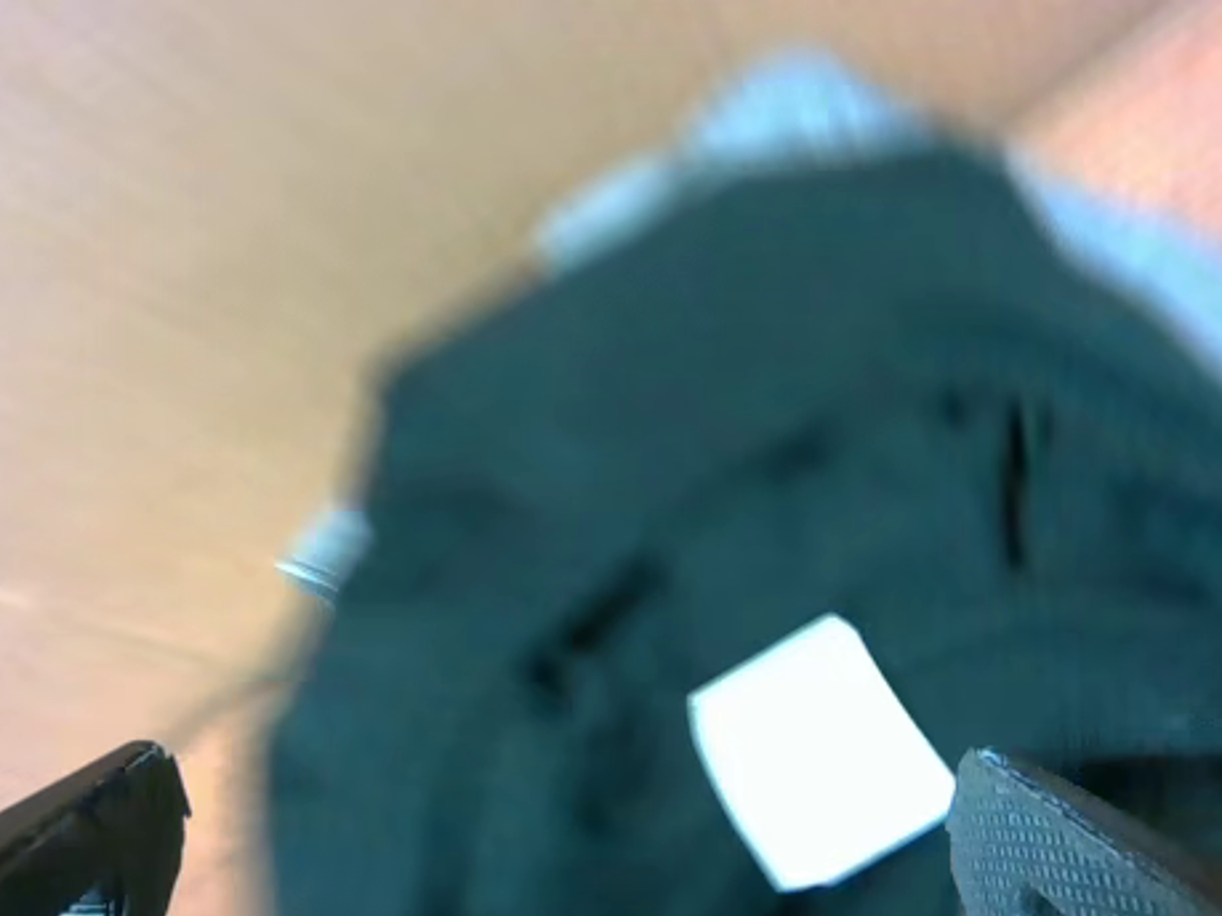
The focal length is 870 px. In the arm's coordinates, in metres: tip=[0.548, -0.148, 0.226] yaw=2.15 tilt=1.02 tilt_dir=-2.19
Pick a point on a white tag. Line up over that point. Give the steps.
White tag: at (834, 784)
Going straight down, the gripper lands at: (820, 857)
Gap right in the image ≈ 0.005 m
Gap up in the image ≈ 0.013 m
Image right, in the arm's axes = (cos(yaw), sin(yaw)) = (cos(2.15), sin(2.15)) = (-0.547, 0.837)
Image up, in the arm's axes = (-sin(yaw), cos(yaw)) = (-0.837, -0.547)
Move = gap right * image right + gap up * image up = 0.005 * (-0.547, 0.837) + 0.013 * (-0.837, -0.547) = (-0.014, -0.003) m
Goal = tip + move = (0.548, -0.148) + (-0.014, -0.003) = (0.534, -0.151) m
Distance to move = sqrt((-0.014)^2 + (-0.003)^2) = 0.014 m
Lined up already (within 0.02 m)? 0.014 < 0.02, so yes
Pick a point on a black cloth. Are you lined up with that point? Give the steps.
Black cloth: at (823, 411)
Going straight down, the gripper lands at: (820, 857)
Gap right in the image ≈ 0.015 m
Gap up in the image ≈ 0.096 m
Image right, in the arm's axes = (cos(yaw), sin(yaw)) = (cos(2.15), sin(2.15)) = (-0.547, 0.837)
Image up, in the arm's axes = (-sin(yaw), cos(yaw)) = (-0.837, -0.547)
Move = gap right * image right + gap up * image up = 0.015 * (-0.547, 0.837) + 0.096 * (-0.837, -0.547) = (-0.089, -0.040) m
Goal = tip + move = (0.548, -0.148) + (-0.089, -0.040) = (0.459, -0.188) m
Distance to move = sqrt((-0.089)^2 + (-0.040)^2) = 0.098 m
Lined up (within 0.02 m)? 0.098 >= 0.02, so no
